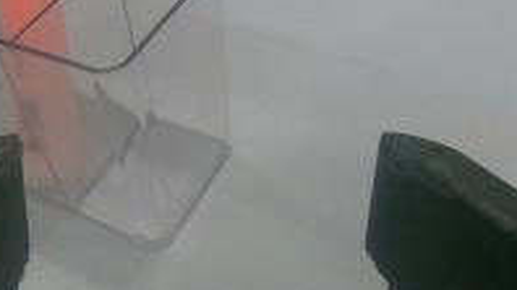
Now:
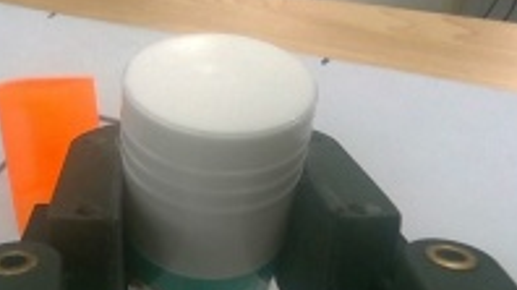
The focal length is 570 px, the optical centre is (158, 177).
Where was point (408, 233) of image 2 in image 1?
[321, 37]
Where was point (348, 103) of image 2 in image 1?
out of view
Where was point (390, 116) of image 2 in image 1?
out of view
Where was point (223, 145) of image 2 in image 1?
out of view
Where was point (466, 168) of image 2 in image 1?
out of view
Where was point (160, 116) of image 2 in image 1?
out of view
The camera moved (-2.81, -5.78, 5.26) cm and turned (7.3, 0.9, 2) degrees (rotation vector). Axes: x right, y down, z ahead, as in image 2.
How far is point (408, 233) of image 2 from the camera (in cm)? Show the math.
Match in image 1: (321, 37)
Lens distortion: small
Corrected for the turn = (321, 37) rotated by (-7.3, -0.9, -2) degrees = (304, 107)
Shift in y = 107 - 233 = -126 px
Pixels from centre = 107 - 177 = -70 px
Depth = (focal length * move down - pixels from centre * move ahead) / shift = (570 * (-5.78) - (-70) * 5.26) / (-126) = (-3294.6 - (-368.2)) / (-126) = -2926.4 / (-126) = 23.2 cm
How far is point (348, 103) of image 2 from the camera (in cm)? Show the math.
Match in image 1: out of view, so can't triangulate
Estimated depth: about 29.2 cm
